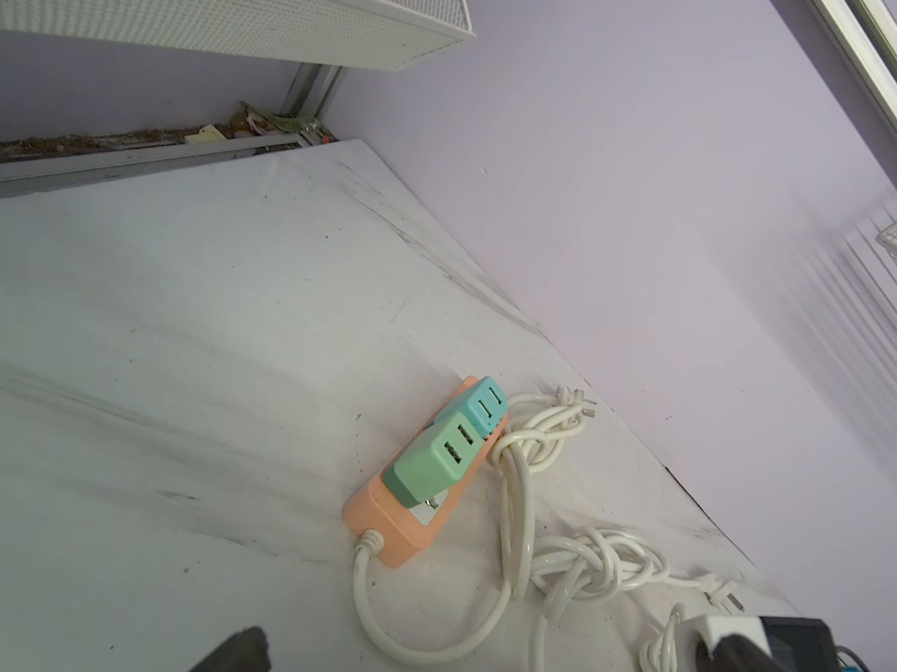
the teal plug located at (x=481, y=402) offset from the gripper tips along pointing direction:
20 cm
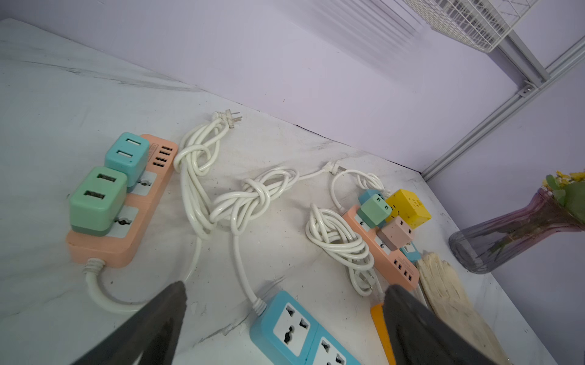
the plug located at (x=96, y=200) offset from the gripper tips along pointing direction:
8 cm
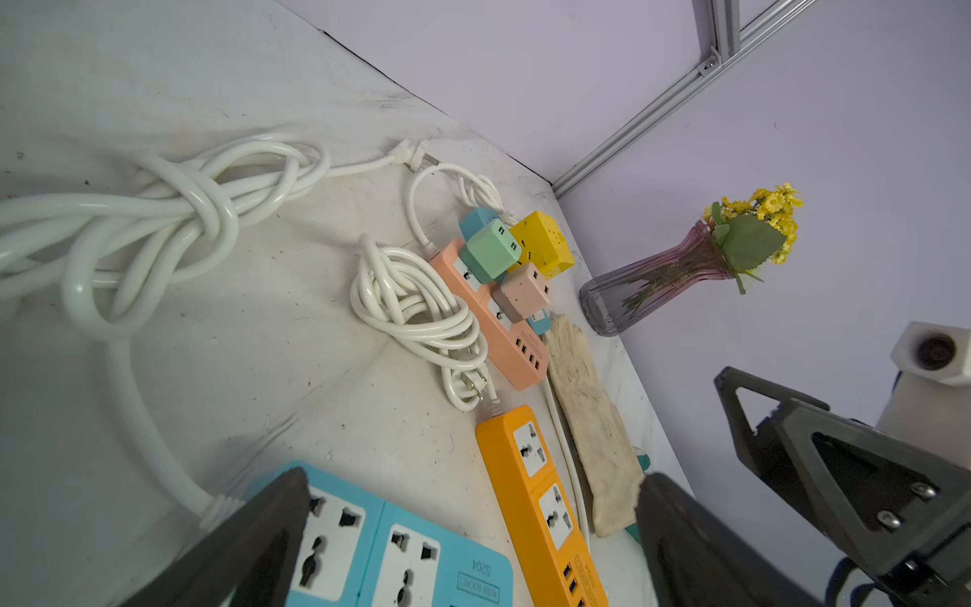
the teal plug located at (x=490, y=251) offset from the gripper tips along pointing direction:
24 cm
